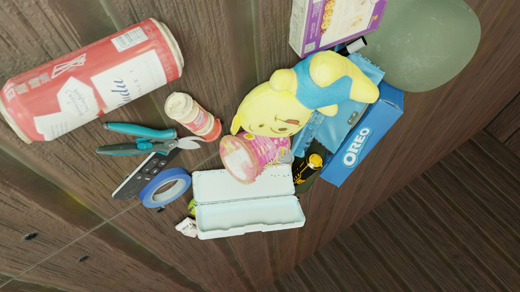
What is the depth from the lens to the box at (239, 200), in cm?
69.7
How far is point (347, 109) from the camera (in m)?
0.673
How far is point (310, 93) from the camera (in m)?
0.555
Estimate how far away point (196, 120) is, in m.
0.520
